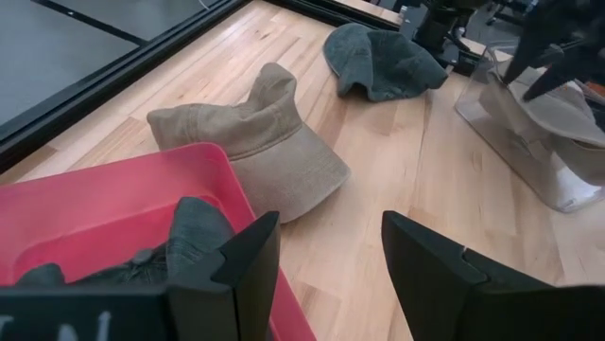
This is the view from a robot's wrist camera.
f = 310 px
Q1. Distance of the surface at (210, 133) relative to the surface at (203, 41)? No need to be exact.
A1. 11 inches.

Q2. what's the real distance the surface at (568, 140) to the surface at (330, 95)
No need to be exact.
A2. 12 inches.

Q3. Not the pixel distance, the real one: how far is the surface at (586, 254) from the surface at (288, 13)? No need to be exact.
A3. 25 inches.

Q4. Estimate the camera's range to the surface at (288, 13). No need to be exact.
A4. 25 inches.

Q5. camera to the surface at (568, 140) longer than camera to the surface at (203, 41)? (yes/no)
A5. No.

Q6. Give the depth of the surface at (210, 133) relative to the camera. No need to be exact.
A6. 12 inches.

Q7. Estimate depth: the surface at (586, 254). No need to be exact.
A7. 15 inches.

